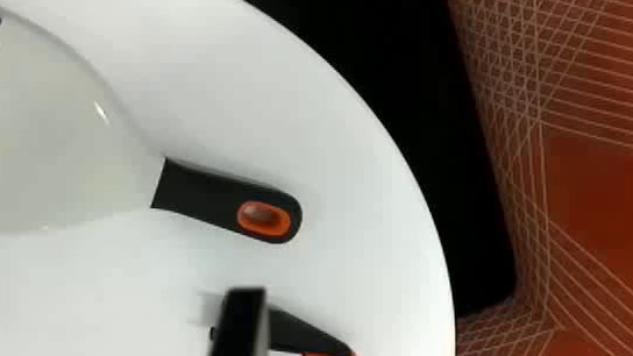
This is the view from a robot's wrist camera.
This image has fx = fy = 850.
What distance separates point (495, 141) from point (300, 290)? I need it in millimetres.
425 mm.

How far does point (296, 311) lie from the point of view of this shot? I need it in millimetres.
633 mm.

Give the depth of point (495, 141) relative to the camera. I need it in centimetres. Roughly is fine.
97 cm.

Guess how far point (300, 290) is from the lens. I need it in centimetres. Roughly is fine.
63 cm.

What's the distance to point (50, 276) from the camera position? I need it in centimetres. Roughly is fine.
62 cm.

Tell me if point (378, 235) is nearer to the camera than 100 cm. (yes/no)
Yes.

